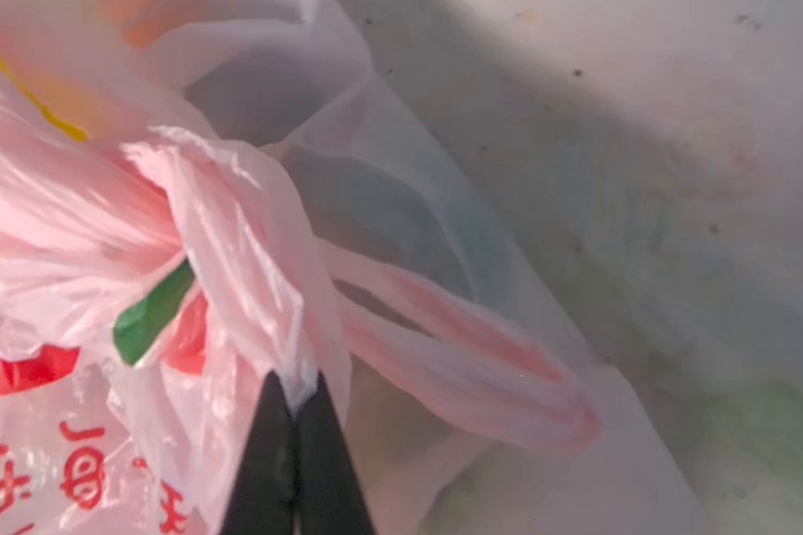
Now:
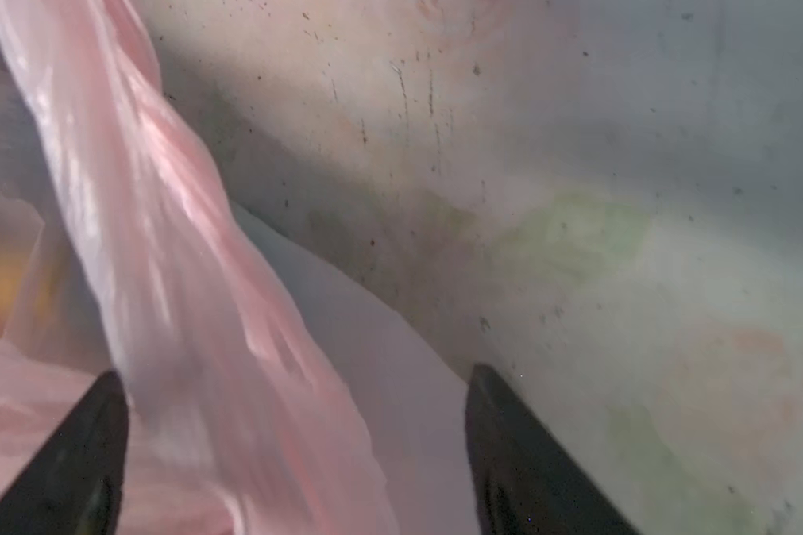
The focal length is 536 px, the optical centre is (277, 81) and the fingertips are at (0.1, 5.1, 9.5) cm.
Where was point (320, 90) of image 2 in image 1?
[544, 185]
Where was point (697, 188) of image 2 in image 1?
out of view
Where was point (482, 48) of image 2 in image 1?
[725, 210]
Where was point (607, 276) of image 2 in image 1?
out of view
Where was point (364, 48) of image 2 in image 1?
[601, 162]
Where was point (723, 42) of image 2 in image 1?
out of view
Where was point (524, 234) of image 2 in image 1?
[724, 405]
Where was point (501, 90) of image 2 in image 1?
[734, 257]
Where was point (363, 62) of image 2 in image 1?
[596, 175]
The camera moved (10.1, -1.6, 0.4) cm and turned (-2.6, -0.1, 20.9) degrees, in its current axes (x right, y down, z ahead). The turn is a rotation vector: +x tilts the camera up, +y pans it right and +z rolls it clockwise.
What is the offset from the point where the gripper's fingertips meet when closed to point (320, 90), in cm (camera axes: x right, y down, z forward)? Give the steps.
In image 1: (544, 185)
Lens distortion: small
With the camera's turn undone = (544, 185) rotated by (2.6, 0.1, -20.9) degrees = (559, 59)
Disparity in x = 559 - 320 = 239 px
Pixels from centre = 559 - 277 = 282 px
Depth = (focal length * move right - pixels from centre * move ahead) / disparity = (536 * 10.1 - 282 * 0.4) / 239 = (5413.6 - 112.8) / 239 = 5300.8 / 239 = 22.2 cm
Right of the camera = (x - centre x) * depth / focal length = (320 - 277) * 22.2 / 536 = 1.8 cm
Down from the camera = (y - centre y) * depth / focal length = (90 - 81) * 22.2 / 536 = 0.4 cm
Offset = (right, down, depth) - fingertips = (1.8, 0.4, 22.2) - (0.1, 5.1, 9.5) = (1.7, -4.7, 12.7) cm
Between the fingers? no
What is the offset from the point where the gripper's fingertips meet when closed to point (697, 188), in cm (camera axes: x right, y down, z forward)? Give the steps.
In image 1: out of view, so can't triangulate
Depth: about 17.9 cm
Right of the camera: about 14.1 cm
Down from the camera: about 3.3 cm
Offset = (right, down, depth) - fingertips = (14.1, 3.3, 17.9) - (0.1, 5.1, 9.5) = (14.0, -1.8, 8.4) cm
Between the fingers? no
